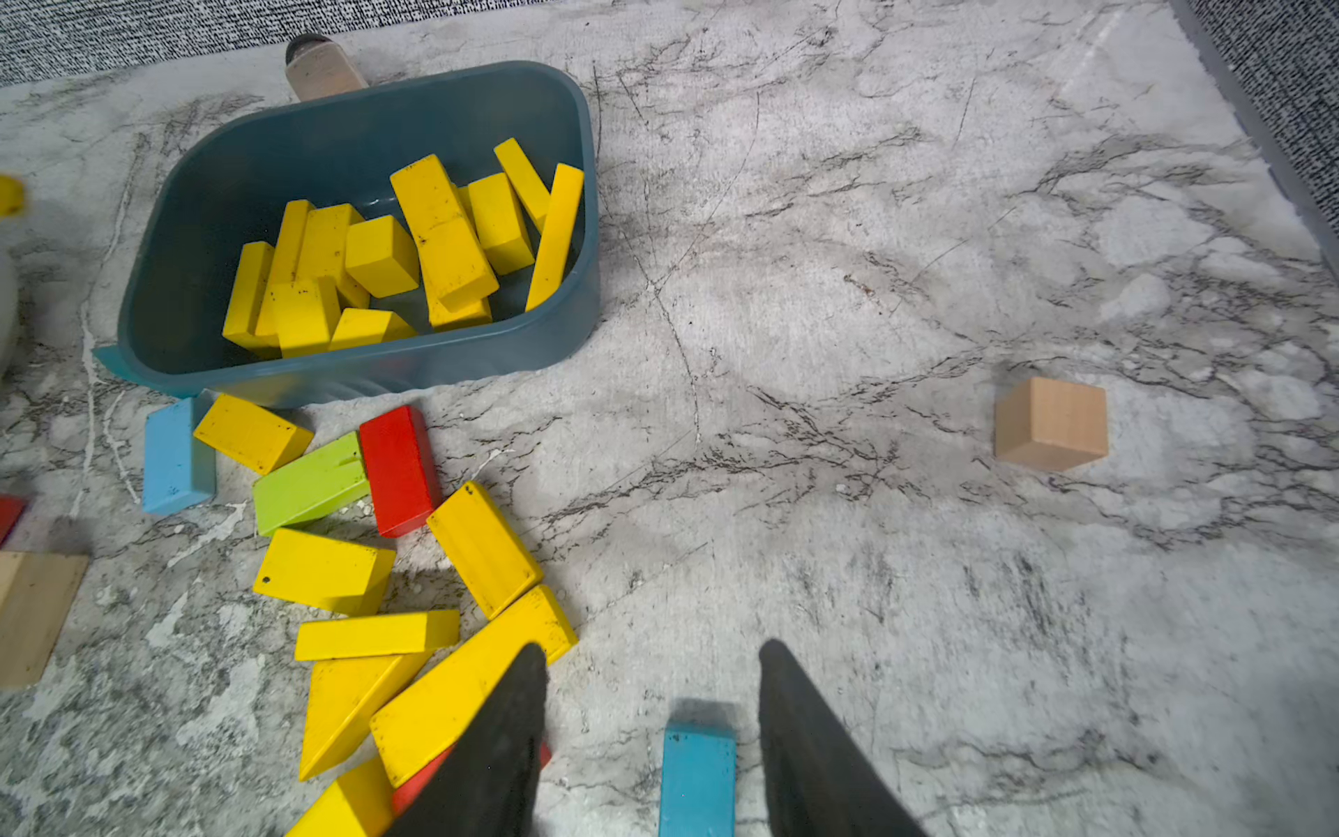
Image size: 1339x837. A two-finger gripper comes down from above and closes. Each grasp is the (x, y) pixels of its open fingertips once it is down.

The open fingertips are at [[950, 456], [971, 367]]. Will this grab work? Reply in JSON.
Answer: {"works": false, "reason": "misses"}

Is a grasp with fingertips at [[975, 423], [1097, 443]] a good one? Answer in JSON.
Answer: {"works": true}

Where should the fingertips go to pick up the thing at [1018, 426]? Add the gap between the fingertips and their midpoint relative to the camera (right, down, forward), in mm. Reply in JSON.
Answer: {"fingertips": [[988, 350], [1100, 523]], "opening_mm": 87, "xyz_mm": [187, 11, 225]}

